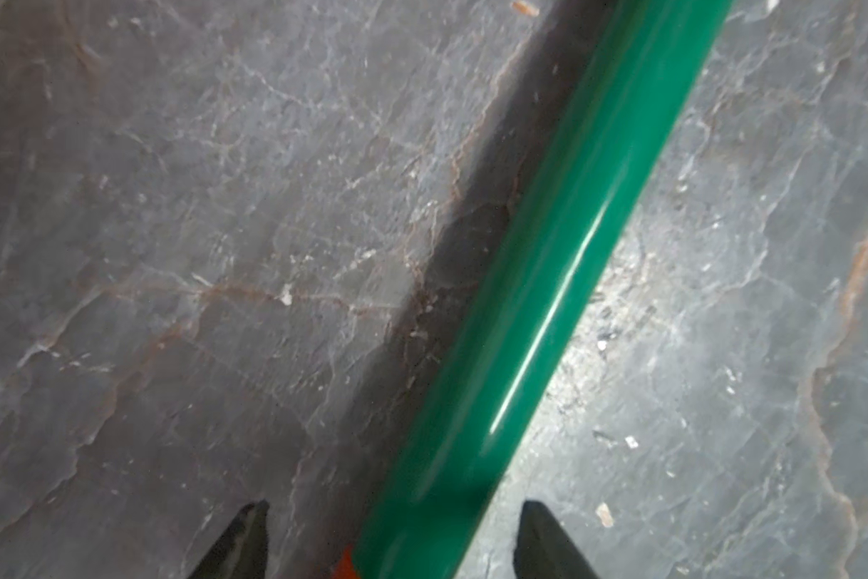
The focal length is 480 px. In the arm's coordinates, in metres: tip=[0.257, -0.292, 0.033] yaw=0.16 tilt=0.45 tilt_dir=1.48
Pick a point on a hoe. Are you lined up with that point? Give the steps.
Hoe: at (551, 268)
Spot straight below the gripper: (386, 533)
Error right in the image: about 0.034 m
Error up in the image: about 0.050 m
Image right, in the arm's axes = (cos(yaw), sin(yaw)) = (cos(0.16), sin(0.16)) = (0.987, 0.159)
Image up, in the arm's axes = (-sin(yaw), cos(yaw)) = (-0.159, 0.987)
Move = error right * image right + error up * image up = 0.034 * (0.987, 0.159) + 0.050 * (-0.159, 0.987) = (0.026, 0.055) m
New position = tip + move = (0.257, -0.292) + (0.026, 0.055) = (0.283, -0.237) m
Distance to move = sqrt(0.026^2 + 0.055^2) = 0.061 m
Lined up (within 0.02 m)? 0.061 >= 0.02, so no
